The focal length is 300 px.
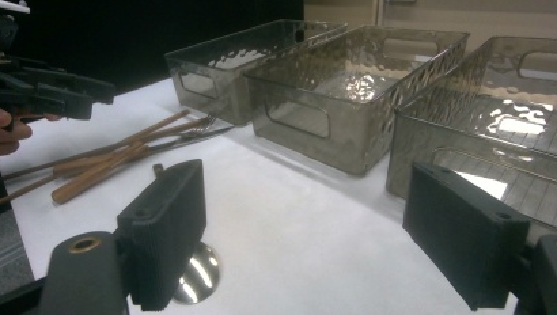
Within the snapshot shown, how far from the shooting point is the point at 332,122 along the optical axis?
0.866ft

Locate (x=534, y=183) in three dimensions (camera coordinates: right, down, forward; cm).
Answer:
(14.9, 1.5, 17.1)

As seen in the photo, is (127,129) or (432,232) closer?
(432,232)

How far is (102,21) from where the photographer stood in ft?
2.091

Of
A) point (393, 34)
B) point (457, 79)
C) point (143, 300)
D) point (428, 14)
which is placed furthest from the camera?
point (428, 14)

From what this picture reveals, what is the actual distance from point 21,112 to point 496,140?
0.395m

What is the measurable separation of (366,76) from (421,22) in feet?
3.717

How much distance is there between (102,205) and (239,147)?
15.0 cm

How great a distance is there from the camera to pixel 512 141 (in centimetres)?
30.5

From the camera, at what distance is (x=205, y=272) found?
20.9cm

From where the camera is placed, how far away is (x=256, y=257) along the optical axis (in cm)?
21.6

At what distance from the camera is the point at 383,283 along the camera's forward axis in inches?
7.50

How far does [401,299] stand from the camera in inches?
7.11

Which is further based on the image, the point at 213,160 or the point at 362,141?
the point at 213,160

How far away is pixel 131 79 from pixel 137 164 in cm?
48.9

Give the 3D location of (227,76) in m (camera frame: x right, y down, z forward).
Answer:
(-0.060, -0.095, 0.346)

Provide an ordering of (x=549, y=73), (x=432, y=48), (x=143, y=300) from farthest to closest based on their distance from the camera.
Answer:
(x=432, y=48), (x=549, y=73), (x=143, y=300)

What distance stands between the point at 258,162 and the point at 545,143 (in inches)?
11.46

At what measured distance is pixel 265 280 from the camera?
199 mm

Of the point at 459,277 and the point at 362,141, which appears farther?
the point at 362,141

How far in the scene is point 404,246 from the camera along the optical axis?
212 mm

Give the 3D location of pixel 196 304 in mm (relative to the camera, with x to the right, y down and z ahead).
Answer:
(-53, 95, 189)

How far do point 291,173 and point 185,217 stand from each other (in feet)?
0.711
